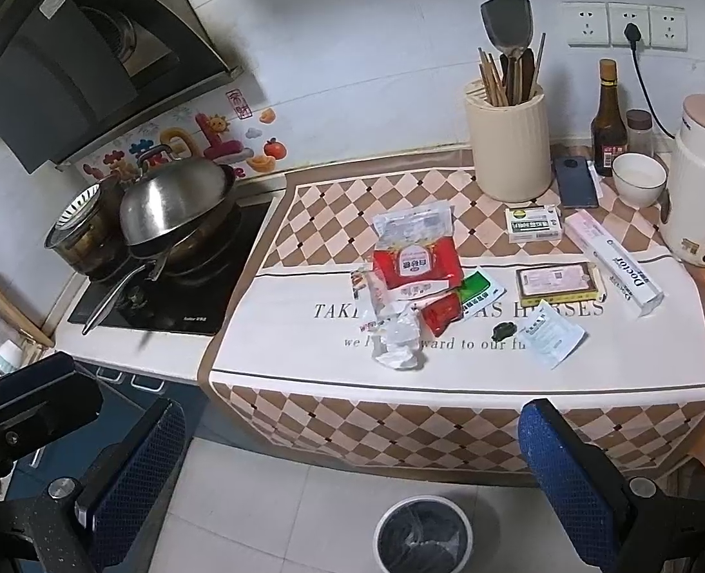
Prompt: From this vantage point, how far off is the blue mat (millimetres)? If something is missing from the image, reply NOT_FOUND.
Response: NOT_FOUND

Prompt: The spot at 517,511 and the checked cloth located at 459,430: distance (millimetres)? If something is missing from the image, reply NOT_FOUND.
Response: about 703mm

Prompt: Any utensil holder in view?
Response: yes

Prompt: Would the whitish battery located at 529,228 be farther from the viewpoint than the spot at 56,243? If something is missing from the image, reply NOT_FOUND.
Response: NOT_FOUND

